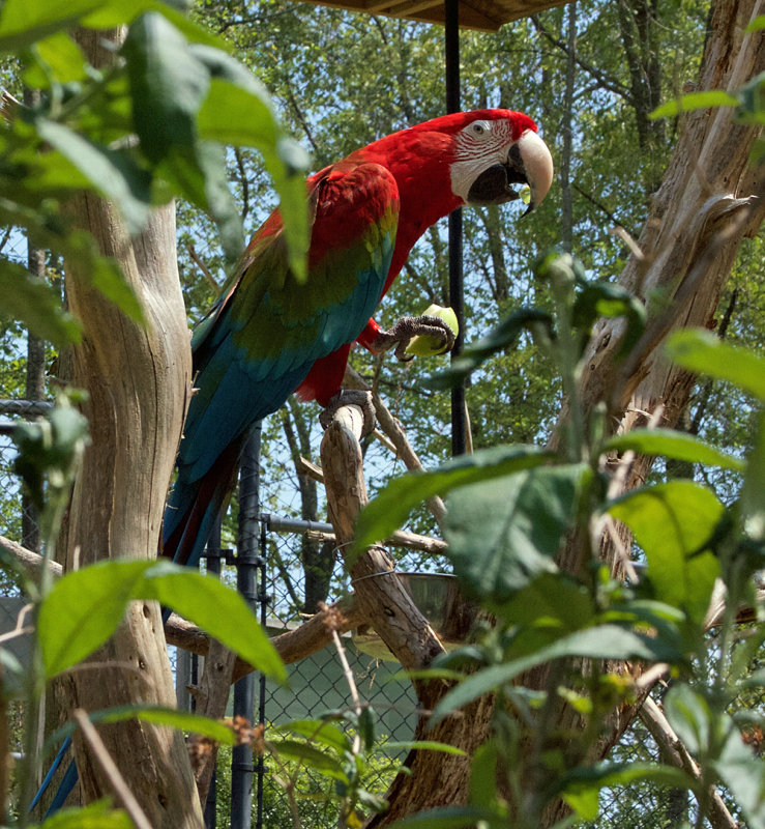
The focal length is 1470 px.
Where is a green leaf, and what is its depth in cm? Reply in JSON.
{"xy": [559, 650], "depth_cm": 66.2}
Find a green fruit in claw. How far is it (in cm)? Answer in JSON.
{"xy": [433, 341], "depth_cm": 146.5}
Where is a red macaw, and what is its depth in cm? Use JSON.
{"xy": [336, 289], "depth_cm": 153.1}
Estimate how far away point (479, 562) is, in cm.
66.3
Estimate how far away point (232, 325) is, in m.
1.493
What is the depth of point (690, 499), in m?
0.696
